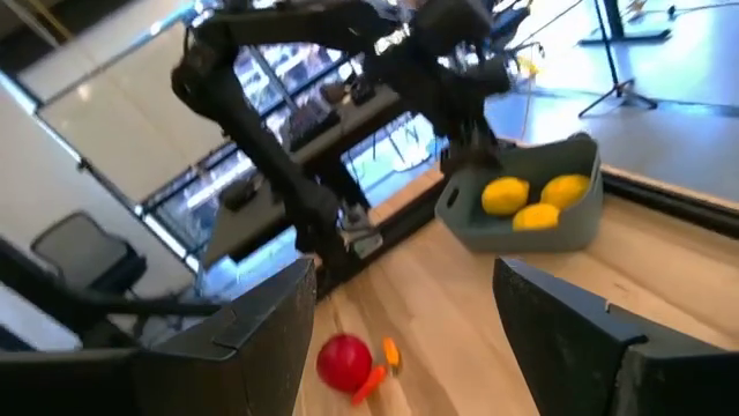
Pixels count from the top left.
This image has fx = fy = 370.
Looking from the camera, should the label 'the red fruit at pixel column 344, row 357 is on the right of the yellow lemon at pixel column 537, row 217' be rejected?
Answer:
yes
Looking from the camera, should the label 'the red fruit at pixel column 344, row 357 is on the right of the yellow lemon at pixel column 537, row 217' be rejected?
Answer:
yes
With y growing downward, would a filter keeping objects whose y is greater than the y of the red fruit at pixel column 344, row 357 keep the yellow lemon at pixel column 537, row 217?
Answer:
no
